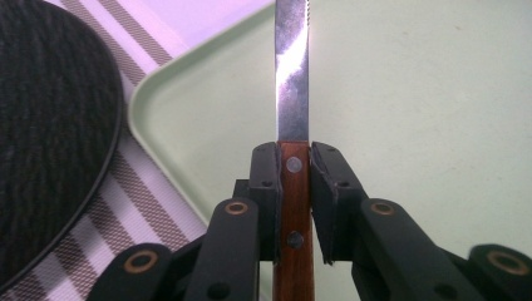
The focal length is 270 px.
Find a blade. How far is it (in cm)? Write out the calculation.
Location: (290, 128)
Edge pixels: (276, 70), (308, 70)
Apparent size = 308 - 276 = 32 px
Physical size ≈ 1.2 cm
Depth = focal length * physical size / apparent size = 270 * 1.2 / 32 = 10.1 cm
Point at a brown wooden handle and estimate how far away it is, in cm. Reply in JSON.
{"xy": [294, 266], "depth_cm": 8.8}
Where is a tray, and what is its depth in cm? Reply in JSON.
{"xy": [422, 65], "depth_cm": 21.0}
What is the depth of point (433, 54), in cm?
21.5
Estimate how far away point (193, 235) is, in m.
0.15
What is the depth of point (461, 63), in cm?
21.3
